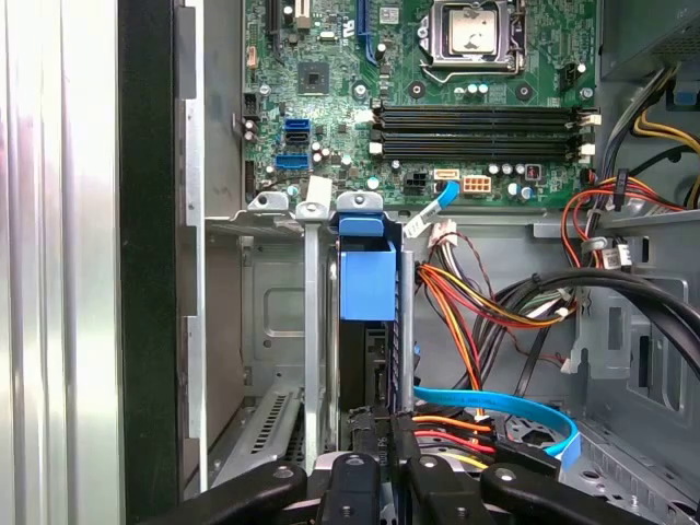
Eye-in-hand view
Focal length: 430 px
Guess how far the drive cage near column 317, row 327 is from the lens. Around 17.0 centimetres
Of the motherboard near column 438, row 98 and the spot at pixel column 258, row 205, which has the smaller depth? The spot at pixel column 258, row 205
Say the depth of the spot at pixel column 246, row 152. Around 30.4 centimetres
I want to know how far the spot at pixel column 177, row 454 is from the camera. Around 15.1 centimetres
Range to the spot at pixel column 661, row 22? Around 25.4 centimetres
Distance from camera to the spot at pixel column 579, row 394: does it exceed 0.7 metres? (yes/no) No
